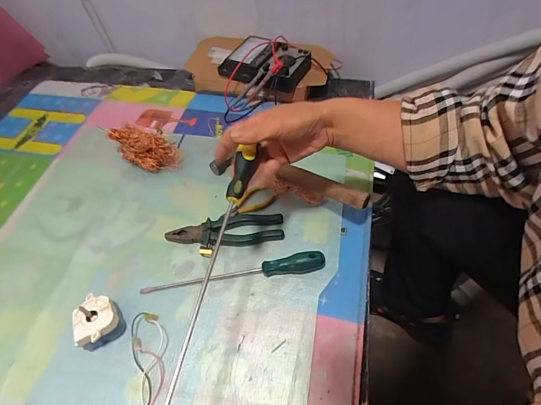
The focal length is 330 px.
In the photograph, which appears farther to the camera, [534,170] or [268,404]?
[268,404]

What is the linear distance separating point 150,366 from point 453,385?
54.1cm

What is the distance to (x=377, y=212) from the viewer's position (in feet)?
2.950

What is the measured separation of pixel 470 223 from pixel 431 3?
55.6cm

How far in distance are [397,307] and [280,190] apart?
0.351 metres

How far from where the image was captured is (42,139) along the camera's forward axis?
28.39 inches

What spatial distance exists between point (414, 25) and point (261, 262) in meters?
0.649

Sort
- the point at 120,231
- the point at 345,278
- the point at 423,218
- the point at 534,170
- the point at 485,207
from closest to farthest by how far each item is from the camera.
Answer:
the point at 534,170 → the point at 485,207 → the point at 423,218 → the point at 345,278 → the point at 120,231

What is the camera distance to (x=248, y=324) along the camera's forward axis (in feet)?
1.583

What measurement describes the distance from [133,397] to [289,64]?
0.633 metres

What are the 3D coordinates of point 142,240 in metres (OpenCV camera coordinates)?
(-0.222, 0.066, 0.574)

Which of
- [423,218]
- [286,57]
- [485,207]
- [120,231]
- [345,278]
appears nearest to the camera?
[485,207]

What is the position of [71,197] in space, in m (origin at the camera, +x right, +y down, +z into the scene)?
(-0.372, -0.008, 0.617)

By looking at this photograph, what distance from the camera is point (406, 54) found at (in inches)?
32.50

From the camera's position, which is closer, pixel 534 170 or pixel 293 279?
pixel 534 170

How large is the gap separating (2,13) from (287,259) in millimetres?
880

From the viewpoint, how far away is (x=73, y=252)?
1.841 feet

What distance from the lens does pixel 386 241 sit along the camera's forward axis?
0.844m

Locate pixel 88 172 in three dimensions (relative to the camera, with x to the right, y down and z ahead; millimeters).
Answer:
(-360, -58, 651)

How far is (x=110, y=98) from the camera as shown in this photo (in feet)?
2.519

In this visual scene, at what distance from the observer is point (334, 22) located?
3.335 ft

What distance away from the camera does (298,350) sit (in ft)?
1.508
